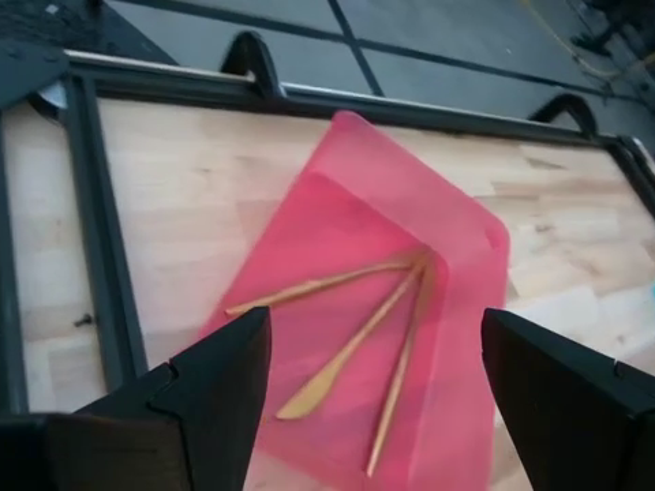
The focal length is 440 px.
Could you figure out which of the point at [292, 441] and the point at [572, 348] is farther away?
the point at [292, 441]
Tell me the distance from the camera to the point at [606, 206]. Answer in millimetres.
~659 millimetres
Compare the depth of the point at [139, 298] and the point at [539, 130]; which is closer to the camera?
the point at [139, 298]
